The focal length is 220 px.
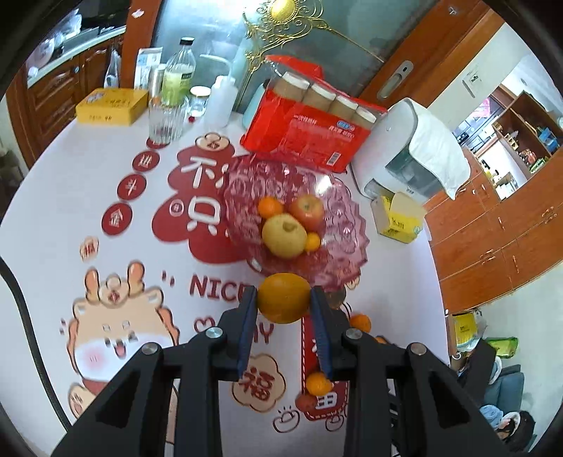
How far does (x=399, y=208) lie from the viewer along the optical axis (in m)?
0.501

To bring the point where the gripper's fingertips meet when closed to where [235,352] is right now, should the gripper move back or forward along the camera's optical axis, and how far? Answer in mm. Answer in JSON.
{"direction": "back", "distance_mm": 59}

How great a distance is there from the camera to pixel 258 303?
4.66 inches

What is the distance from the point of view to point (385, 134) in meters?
0.449

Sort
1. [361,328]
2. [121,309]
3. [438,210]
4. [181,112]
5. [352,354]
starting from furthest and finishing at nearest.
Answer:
[438,210], [181,112], [361,328], [121,309], [352,354]

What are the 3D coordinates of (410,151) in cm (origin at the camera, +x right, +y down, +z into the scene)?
(27.3, -18.3, 36.8)

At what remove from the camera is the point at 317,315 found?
10.0 centimetres

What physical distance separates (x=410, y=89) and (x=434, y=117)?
0.142 metres

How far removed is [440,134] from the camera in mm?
364

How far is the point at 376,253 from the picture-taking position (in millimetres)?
479

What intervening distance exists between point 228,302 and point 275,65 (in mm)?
415

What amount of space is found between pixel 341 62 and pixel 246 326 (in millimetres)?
619

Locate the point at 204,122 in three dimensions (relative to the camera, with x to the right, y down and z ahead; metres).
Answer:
(-0.180, -0.279, 0.442)

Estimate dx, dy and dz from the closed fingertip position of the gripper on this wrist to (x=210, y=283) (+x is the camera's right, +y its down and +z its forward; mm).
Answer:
(-101, 30, 168)

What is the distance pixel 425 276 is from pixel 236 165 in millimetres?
597

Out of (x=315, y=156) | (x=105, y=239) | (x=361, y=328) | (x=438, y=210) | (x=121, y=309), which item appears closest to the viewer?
(x=121, y=309)

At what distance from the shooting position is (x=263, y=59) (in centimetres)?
40.8

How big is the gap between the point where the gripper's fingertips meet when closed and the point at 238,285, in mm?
197

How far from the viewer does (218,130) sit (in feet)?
1.494

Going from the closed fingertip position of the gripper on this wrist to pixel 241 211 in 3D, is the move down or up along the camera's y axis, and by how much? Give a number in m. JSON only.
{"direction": "up", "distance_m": 0.079}

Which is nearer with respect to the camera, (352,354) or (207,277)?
(352,354)

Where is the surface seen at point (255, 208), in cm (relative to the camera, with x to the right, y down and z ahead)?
(-4.4, -5.5, 38.7)

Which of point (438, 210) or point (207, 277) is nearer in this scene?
point (207, 277)

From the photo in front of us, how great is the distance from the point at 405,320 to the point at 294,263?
12.67 inches

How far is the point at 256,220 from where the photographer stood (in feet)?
1.240

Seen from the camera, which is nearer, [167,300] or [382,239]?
[167,300]

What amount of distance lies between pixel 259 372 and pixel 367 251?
34.8 centimetres
